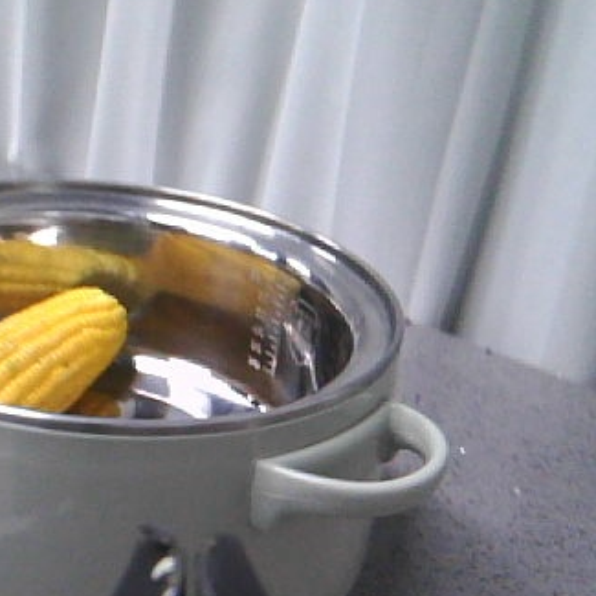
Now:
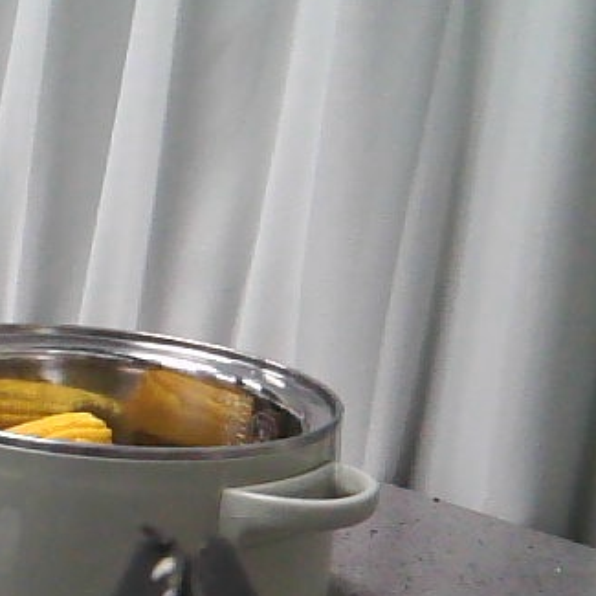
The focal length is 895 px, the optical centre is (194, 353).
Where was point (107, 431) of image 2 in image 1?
[120, 311]
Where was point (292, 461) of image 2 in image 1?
[338, 416]
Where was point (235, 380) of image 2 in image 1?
[276, 258]
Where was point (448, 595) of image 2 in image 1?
[499, 475]
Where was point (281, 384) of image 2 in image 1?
[331, 270]
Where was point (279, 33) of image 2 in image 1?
out of view
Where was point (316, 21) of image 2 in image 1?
out of view
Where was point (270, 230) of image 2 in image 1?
[316, 23]
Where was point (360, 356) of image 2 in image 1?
[414, 184]
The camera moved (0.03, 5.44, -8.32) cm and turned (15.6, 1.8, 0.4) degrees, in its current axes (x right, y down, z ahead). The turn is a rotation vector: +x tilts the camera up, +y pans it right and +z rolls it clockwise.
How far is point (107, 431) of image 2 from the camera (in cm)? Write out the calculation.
In image 1: (120, 311)
Lens distortion: small
Corrected for the turn = (120, 311) rotated by (-15.6, -1.8, -0.4) degrees = (90, 559)
Disparity in y = 559 − 431 = 128 px
Pixels from centre = 559 − 353 = 206 px
Depth = (focal length × move down − pixels from centre × move ahead) ÷ disparity = (895 × 5.44 − 206 × (-8.32)) ÷ 128 = (4868.8 − (-1713.92)) ÷ 128 = 6582.72 ÷ 128 = 51.4 cm
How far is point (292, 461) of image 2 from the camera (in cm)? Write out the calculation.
In image 1: (338, 416)
Lens distortion: small
Corrected for the turn = (338, 416) rotated by (-15.6, -1.8, -0.4) degrees = (318, 670)
Disparity in y = 670 − 461 = 209 px
Pixels from centre = 670 − 353 = 317 px
Depth = (focal length × move down − pixels from centre × move ahead) ÷ disparity = (895 × 5.44 − 317 × (-8.32)) ÷ 209 = (4868.8 − (-2637.44)) ÷ 209 = 7506.24 ÷ 209 = 35.9 cm
